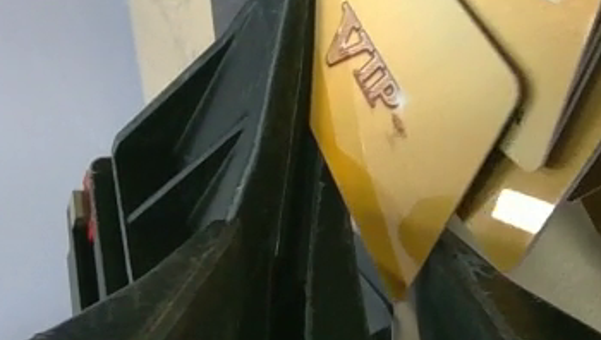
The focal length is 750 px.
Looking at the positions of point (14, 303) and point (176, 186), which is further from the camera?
point (14, 303)

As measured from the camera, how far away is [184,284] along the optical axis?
0.344 ft

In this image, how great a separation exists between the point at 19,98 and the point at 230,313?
60.7cm

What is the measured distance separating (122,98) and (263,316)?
57.6 cm

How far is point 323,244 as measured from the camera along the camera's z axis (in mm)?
172

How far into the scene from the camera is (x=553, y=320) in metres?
0.091

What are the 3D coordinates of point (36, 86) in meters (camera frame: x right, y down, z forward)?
(-0.237, -0.076, 0.680)

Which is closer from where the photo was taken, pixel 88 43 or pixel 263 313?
pixel 263 313

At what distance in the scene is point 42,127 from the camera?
0.694 metres

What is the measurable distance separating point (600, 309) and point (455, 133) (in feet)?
0.208

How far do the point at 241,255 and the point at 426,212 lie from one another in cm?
3.7

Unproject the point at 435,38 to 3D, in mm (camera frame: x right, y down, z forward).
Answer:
(21, -21, 114)

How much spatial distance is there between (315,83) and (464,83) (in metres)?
0.053

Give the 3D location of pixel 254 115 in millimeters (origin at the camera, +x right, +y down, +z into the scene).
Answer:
(-10, -12, 162)

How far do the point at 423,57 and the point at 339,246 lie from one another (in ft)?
0.225

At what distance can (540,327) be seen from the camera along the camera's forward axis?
3.50 inches

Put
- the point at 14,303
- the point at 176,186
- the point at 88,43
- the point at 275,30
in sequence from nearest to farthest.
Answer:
the point at 275,30 → the point at 176,186 → the point at 88,43 → the point at 14,303

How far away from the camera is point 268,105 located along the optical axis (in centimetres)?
15.8

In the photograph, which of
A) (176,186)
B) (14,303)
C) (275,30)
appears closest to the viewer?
(275,30)

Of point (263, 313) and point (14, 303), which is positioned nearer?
point (263, 313)

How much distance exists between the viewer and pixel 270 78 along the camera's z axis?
0.514 feet

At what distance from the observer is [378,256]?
0.458 feet

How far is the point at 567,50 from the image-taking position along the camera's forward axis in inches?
3.58
